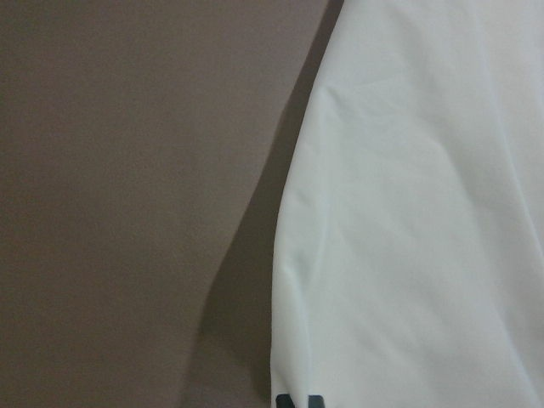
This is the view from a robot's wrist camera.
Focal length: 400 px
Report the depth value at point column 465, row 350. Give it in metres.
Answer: Approximately 0.220m.
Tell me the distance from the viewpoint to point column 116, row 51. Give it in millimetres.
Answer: Approximately 174mm.
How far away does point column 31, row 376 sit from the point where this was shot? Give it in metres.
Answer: Approximately 0.145m.
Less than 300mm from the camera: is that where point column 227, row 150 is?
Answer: Yep.
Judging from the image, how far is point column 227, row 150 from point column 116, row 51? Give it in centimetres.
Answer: Approximately 6.4cm.
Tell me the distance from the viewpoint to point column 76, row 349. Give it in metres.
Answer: Approximately 0.152m.
